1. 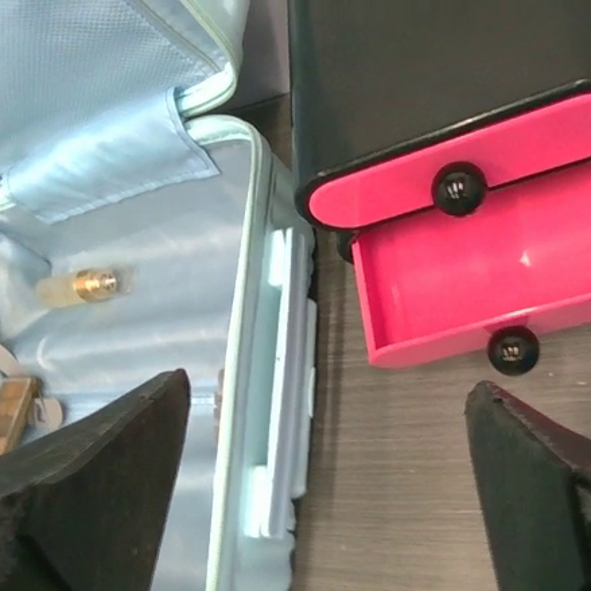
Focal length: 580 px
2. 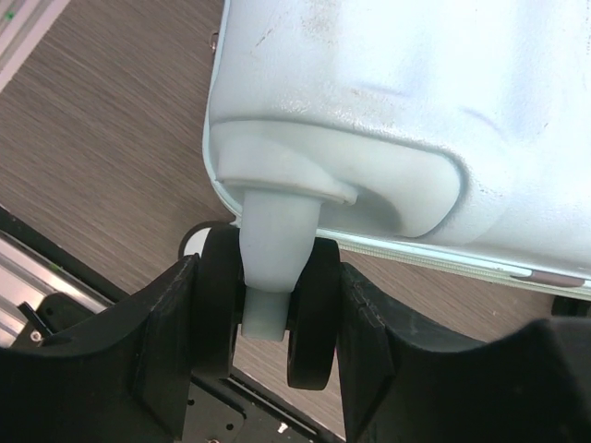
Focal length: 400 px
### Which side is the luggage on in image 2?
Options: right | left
right

